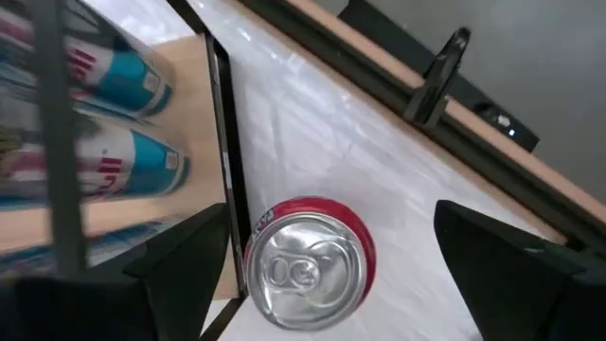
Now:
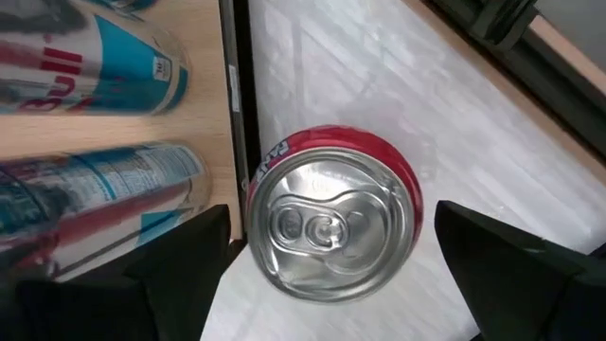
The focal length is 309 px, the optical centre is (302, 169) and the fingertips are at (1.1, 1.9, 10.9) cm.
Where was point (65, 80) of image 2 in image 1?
[111, 178]
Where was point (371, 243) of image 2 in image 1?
[338, 280]
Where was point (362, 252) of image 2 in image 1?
[332, 287]
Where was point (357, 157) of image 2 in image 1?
[323, 218]
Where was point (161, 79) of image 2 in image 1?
[171, 167]
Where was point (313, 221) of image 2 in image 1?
[296, 266]
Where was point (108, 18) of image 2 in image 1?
[137, 129]
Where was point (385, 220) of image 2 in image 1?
[346, 261]
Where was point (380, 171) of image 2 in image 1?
[339, 227]
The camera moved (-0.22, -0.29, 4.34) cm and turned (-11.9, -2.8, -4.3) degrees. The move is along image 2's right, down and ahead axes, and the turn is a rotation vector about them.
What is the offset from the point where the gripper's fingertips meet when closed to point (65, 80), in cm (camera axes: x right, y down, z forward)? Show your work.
Match in image 1: (111, 178)
Lens distortion: small
With the camera's turn undone = (111, 178) rotated by (11.9, 2.8, 4.3) degrees = (130, 100)
Parallax in x = 130 − 65 = 65 px
Pixels from centre = 130 − 302 = -172 px
Depth = (focal length × move right − pixels from centre × move ahead) / parallax = (309 × (-0.22) − (-172) × 4.34) / 65 = (-67.98 − (-746.48)) / 65 = 678.5 / 65 = 10.4 cm
Right of the camera = (x − centre x) × depth / focal length = (65 − 302) × 10.4 / 309 = -8.0 cm
Down from the camera = (y − centre y) × depth / focal length = (80 − 169) × 10.4 / 309 = -3.0 cm
From the fingertips = (right, down, depth) − fingertips = (-8.0, -3.0, 10.4) − (1.1, 1.9, 10.9) = (-9.1, -4.9, -0.5) cm
Is that point where the fingertips would close? no
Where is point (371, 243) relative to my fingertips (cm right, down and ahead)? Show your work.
Match in image 1: (338, 280)
Lens distortion: small
With the camera's turn undone = (338, 280) rotated by (11.9, 2.8, 4.3) degrees = (345, 215)
Parallax in y = 215 − 243 = -28 px
Pixels from centre = 215 − 169 = 46 px
Depth = (focal length × move down − pixels from centre × move ahead) / parallax = (309 × (-0.29) − 46 × 4.34) / (-28) = (-89.61 − 199.64) / (-28) = -289.25 / (-28) = 10.3 cm
Right of the camera = (x − centre x) × depth / focal length = (371 − 302) × 10.3 / 309 = 2.3 cm
Down from the camera = (y − centre y) × depth / focal length = (243 − 169) × 10.3 / 309 = 2.5 cm
From the fingertips = (right, down, depth) − fingertips = (2.3, 2.5, 10.3) − (1.1, 1.9, 10.9) = (1.2, 0.6, -0.6) cm
Is that point where the fingertips would close? yes
